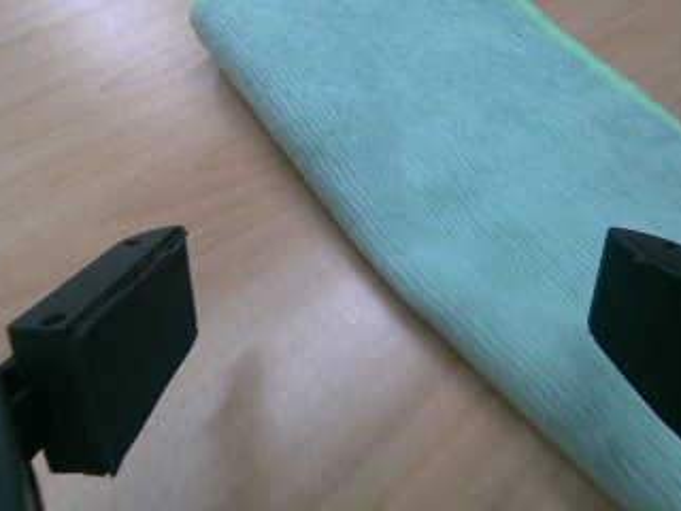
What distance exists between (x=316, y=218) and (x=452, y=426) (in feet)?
0.246

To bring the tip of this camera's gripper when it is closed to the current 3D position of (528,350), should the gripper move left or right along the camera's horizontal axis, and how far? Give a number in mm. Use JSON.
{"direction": "right", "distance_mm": 34}

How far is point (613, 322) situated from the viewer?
8.6cm

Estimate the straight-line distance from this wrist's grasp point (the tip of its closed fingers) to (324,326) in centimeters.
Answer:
3.6

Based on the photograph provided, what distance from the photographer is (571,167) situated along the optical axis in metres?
0.154

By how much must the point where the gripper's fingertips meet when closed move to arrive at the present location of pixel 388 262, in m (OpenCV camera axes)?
(-0.001, 0.000, 0.026)

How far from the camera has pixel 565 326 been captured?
4.58 inches

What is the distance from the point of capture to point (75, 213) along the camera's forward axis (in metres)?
0.152

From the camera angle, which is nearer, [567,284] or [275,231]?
[567,284]

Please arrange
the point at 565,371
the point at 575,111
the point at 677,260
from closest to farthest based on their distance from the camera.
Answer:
the point at 677,260, the point at 565,371, the point at 575,111

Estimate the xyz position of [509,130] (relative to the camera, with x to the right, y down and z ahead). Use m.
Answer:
(0.060, -0.044, 0.160)

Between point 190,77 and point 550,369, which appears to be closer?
point 550,369

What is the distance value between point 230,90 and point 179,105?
20 millimetres

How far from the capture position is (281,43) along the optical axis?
0.168 meters

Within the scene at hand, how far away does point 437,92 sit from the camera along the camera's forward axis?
0.545 feet

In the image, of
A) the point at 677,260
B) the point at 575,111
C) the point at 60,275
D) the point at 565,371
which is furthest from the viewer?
the point at 575,111

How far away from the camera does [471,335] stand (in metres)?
0.124

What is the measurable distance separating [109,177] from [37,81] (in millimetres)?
58

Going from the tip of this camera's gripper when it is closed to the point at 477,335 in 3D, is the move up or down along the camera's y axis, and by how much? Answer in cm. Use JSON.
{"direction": "down", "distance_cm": 2.0}

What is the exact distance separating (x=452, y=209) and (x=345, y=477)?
8.2cm

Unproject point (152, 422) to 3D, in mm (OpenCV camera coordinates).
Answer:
(-49, 43, 122)

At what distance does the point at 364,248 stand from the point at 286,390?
0.047 meters

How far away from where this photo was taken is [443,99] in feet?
0.542

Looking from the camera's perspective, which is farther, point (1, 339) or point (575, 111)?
point (575, 111)

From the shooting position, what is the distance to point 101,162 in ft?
0.528

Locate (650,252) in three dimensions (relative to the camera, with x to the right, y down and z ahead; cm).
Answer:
(5.5, -0.1, 7.9)
